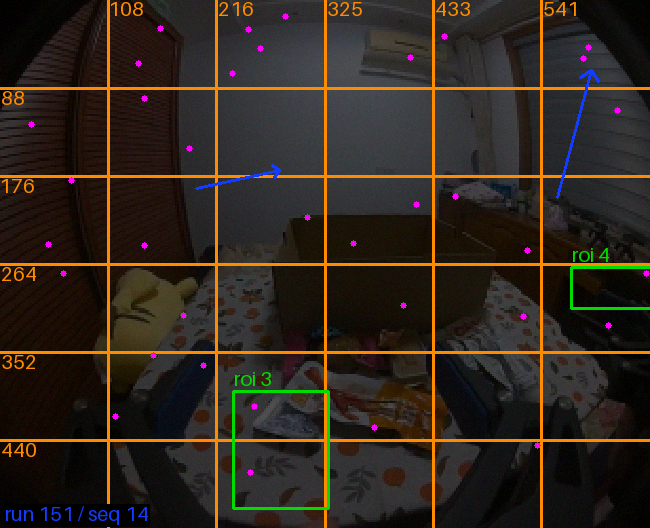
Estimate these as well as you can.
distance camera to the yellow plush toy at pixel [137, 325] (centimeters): 44.0
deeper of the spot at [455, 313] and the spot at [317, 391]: spot at [455, 313]
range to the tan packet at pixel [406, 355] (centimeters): 27.6
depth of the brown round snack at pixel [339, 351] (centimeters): 27.7
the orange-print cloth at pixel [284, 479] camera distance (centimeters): 15.8
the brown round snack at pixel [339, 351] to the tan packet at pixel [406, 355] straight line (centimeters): 8.2
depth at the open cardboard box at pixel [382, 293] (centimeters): 30.3
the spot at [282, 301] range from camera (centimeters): 30.3
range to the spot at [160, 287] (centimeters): 62.3
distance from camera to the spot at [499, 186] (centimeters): 165.2
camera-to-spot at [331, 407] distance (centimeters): 21.8
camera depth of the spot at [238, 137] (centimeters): 187.8
